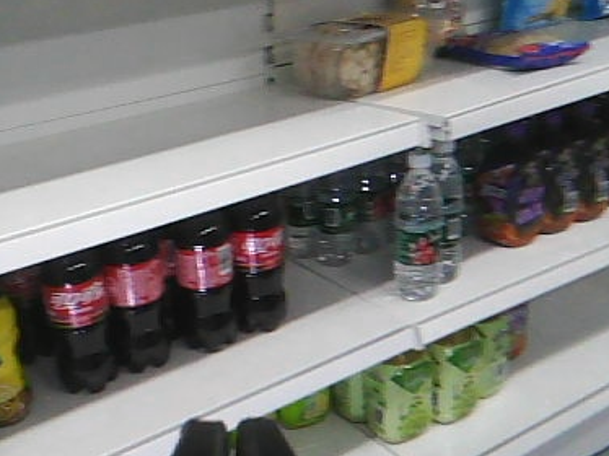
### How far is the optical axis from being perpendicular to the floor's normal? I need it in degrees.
25 degrees.

